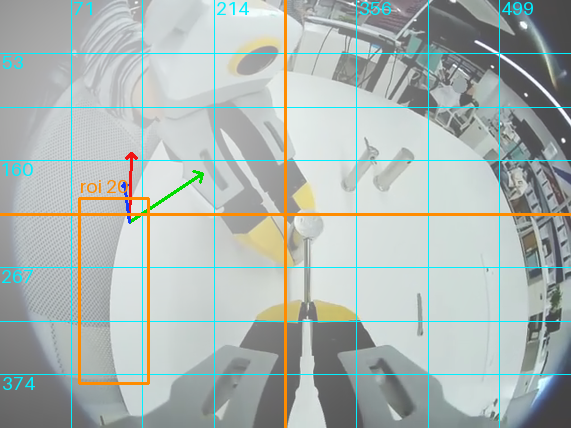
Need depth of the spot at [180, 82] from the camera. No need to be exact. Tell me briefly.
Estimated at 5 cm.

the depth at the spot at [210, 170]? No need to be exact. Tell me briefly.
About 10 cm from the camera.

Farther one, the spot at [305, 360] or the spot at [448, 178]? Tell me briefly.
The spot at [448, 178].

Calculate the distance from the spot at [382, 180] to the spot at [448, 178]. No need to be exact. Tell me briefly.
Estimated: 23 cm.

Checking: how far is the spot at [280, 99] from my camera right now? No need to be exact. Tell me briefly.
Close to 28 cm.

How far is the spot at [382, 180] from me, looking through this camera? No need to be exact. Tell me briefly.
Looks like 22 cm.

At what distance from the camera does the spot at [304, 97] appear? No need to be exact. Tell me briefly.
Its depth is about 30 cm.

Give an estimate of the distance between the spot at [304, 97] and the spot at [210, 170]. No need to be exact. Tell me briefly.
Looks like 29 cm.

